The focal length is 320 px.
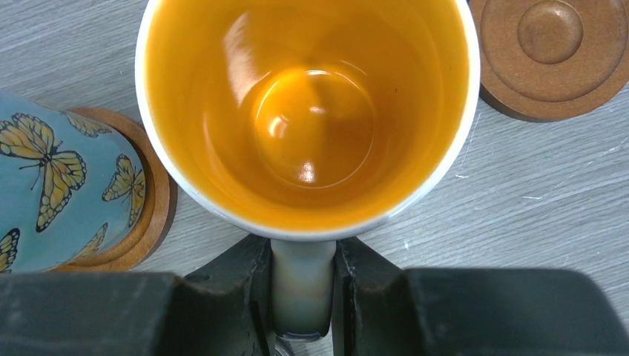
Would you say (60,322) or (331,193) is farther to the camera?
(331,193)

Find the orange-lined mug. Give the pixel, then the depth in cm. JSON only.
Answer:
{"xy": [308, 119], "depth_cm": 15.7}

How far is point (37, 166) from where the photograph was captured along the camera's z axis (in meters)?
0.12

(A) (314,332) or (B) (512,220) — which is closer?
(A) (314,332)

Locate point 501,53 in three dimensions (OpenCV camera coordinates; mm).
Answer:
(119, -81, 199)

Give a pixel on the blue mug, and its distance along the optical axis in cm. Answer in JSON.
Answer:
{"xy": [53, 193], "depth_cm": 12.3}

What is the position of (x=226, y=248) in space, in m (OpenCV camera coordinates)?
(-0.054, 0.043, 0.208)

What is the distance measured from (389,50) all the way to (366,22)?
0.043 feet

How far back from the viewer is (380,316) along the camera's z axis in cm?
4.6

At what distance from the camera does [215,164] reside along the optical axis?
108 millimetres

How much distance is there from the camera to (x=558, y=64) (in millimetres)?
199

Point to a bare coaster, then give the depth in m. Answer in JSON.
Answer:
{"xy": [552, 53], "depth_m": 0.203}

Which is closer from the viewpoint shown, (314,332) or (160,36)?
(160,36)

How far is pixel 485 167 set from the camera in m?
0.21

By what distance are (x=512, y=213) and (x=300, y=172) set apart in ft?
0.48

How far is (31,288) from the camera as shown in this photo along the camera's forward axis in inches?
1.27

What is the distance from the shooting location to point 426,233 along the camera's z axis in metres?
0.21

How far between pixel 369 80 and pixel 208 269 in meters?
0.11

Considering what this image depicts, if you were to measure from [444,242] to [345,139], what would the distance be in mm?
104

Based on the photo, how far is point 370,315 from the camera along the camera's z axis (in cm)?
4.9
